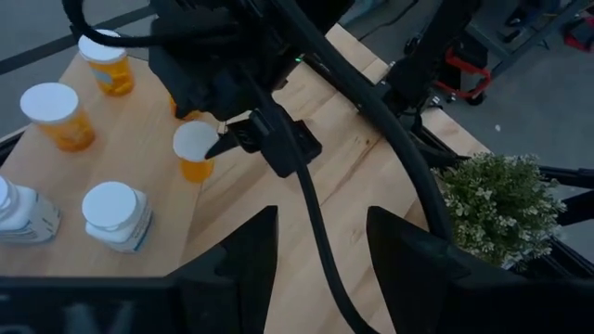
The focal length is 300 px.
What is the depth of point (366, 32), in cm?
220.0
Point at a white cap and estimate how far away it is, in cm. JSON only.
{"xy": [197, 135], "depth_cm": 29.3}
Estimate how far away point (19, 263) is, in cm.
27.5
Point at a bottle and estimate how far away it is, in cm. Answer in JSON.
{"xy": [116, 209], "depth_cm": 24.1}
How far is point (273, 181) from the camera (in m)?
0.549
